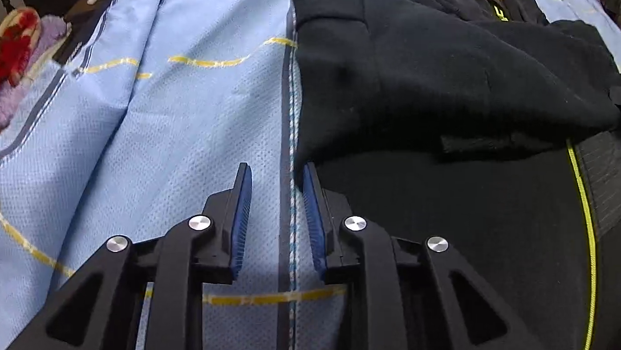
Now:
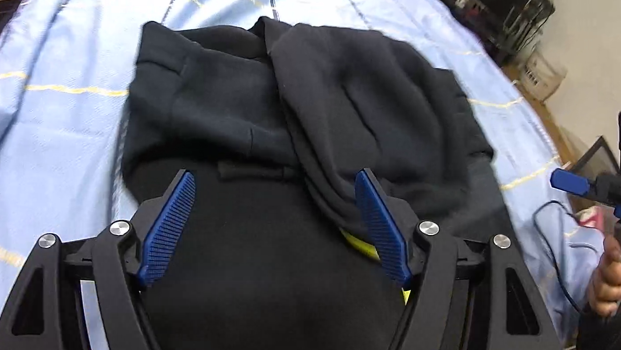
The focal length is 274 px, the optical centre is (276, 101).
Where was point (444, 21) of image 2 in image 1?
out of view
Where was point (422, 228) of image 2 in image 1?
on the gripper
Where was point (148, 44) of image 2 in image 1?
out of view
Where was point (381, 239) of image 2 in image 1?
on the gripper
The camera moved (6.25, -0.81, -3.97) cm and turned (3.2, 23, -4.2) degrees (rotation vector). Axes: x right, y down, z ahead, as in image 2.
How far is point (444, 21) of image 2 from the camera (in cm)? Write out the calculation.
In image 1: out of view, so can't triangulate
Depth by eye ≈ 58.3 cm
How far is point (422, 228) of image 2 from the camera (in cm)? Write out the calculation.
In image 1: it moves with the camera, so can't triangulate
Depth by eye ≈ 6.1 cm
